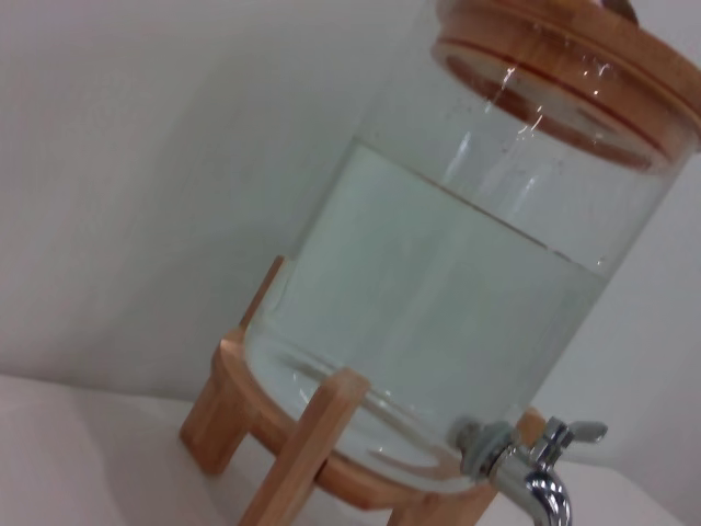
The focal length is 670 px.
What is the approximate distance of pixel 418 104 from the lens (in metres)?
0.29

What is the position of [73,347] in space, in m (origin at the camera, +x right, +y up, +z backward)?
(-0.172, -0.052, -0.430)

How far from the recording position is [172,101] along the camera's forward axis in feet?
1.28

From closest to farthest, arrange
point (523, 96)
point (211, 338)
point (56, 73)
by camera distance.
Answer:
point (523, 96), point (56, 73), point (211, 338)

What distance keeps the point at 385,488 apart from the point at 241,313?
22.3 cm

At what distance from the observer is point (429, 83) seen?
0.29 meters

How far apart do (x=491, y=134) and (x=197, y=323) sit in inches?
10.63

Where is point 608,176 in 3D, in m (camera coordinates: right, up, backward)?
(0.110, 0.037, -0.280)

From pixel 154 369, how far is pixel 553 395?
1.484ft

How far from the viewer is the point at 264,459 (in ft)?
1.54

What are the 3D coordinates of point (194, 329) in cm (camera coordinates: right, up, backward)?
(-10.5, -4.4, -46.9)

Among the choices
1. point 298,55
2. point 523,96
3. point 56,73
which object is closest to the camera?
point 523,96

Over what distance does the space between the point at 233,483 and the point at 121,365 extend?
111mm

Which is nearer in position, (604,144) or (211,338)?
(604,144)

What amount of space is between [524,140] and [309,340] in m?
0.13

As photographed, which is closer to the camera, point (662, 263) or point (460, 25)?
point (460, 25)

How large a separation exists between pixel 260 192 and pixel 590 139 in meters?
0.23

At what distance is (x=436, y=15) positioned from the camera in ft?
1.01

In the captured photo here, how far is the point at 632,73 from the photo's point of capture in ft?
0.84

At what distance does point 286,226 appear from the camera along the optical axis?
466 mm

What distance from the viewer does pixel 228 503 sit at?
40.1cm

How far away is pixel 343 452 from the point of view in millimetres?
291

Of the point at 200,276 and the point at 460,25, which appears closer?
the point at 460,25
